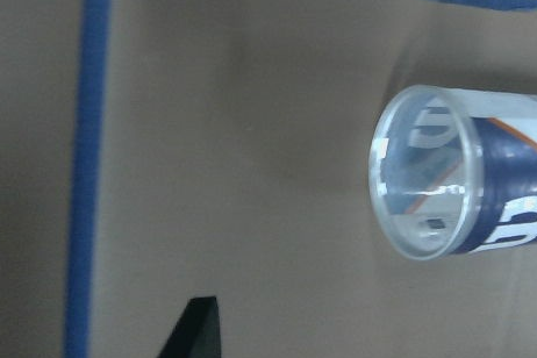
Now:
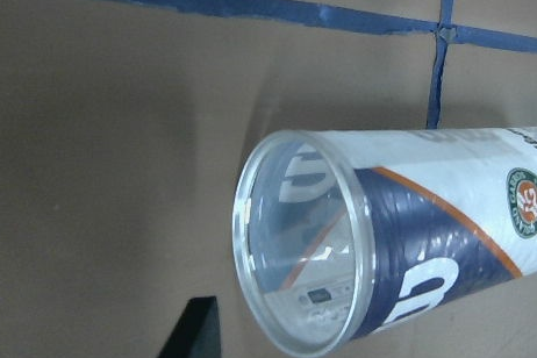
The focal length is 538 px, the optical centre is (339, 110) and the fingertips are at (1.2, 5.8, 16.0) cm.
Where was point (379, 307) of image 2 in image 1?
[482, 228]
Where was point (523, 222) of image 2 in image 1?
out of view
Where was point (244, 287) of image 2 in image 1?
[376, 206]
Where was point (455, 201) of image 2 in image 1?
out of view
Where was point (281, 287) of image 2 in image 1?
[406, 212]
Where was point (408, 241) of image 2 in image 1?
[512, 178]
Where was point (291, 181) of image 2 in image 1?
[419, 130]
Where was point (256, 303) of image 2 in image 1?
[384, 220]
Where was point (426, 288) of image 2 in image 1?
[525, 219]
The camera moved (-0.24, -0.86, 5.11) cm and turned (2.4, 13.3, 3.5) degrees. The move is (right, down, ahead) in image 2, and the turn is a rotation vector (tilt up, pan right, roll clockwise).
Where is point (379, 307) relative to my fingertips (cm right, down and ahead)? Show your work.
In image 1: (482, 228)
Lens distortion: small
With the camera's turn undone = (482, 228) rotated by (-2.4, -13.3, -3.5) degrees = (362, 242)
Parallax in y = 242 - 307 = -65 px
Pixels from centre = 242 - 110 = 132 px
Depth = (focal length * move down - pixels from centre * move ahead) / parallax = (538 * (-0.86) - 132 * 5.11) / (-65) = (-462.68 - 674.52) / (-65) = -1137.2 / (-65) = 17.5 cm
Right of the camera = (x - centre x) * depth / focal length = (379 - 339) * 17.5 / 538 = 1.3 cm
Down from the camera = (y - centre y) * depth / focal length = (307 - 110) * 17.5 / 538 = 6.4 cm
From the fingertips = (right, down, depth) - fingertips = (1.3, 6.4, 17.5) - (1.2, 5.8, 16.0) = (0.1, 0.6, 1.5) cm
Between the fingers? maybe
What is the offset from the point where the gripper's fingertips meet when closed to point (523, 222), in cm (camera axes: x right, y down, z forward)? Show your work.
In image 1: out of view, so can't triangulate
Estimated depth ≈ 21.8 cm
Right of the camera = (x - centre x) * depth / focal length = (523 - 339) * 21.8 / 538 = 7.5 cm
Down from the camera = (y - centre y) * depth / focal length = (222 - 110) * 21.8 / 538 = 4.5 cm
From the fingertips = (right, down, depth) - fingertips = (7.5, 4.5, 21.8) - (1.2, 5.8, 16.0) = (6.3, -1.3, 5.8) cm
Between the fingers? no
